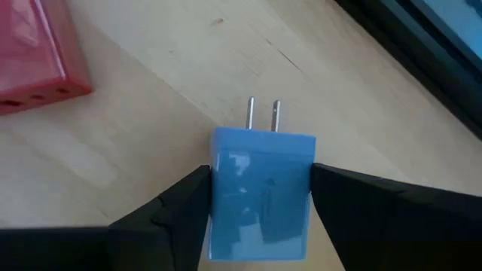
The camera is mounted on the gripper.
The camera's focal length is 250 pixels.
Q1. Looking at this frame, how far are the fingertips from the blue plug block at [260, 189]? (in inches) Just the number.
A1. 0.5

